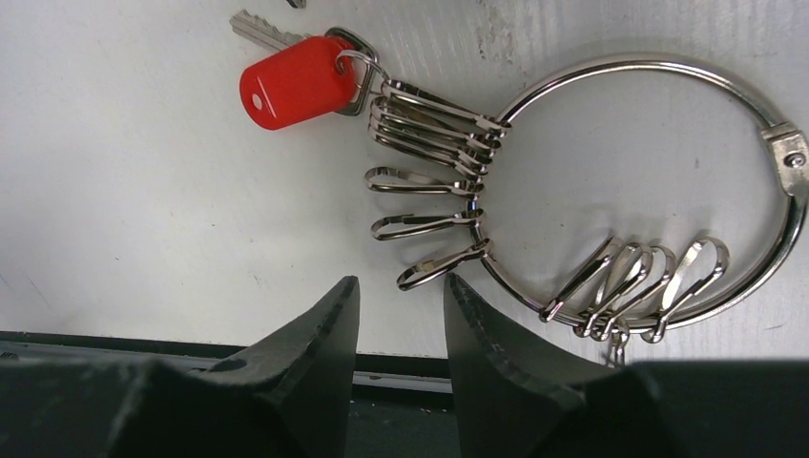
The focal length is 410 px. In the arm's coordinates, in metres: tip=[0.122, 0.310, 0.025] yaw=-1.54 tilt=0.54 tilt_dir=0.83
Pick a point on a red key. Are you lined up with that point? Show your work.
Red key: at (296, 86)
Spot straight below the gripper: (408, 273)
Error right in the image ≈ -0.035 m
Error up in the image ≈ 0.066 m
Image right, in the arm's axes = (cos(yaw), sin(yaw)) = (cos(-1.54), sin(-1.54)) = (0.031, -1.000)
Image up, in the arm's axes = (-sin(yaw), cos(yaw)) = (1.000, 0.031)
Move = error right × image right + error up × image up = -0.035 × (0.031, -1.000) + 0.066 × (1.000, 0.031) = (0.065, 0.037) m
New position = tip + move = (0.122, 0.310) + (0.065, 0.037) = (0.187, 0.347) m
Distance to move = √(0.065² + 0.037²) = 0.075 m
Lined up (within 0.02 m)? 0.075 ≥ 0.02, so no
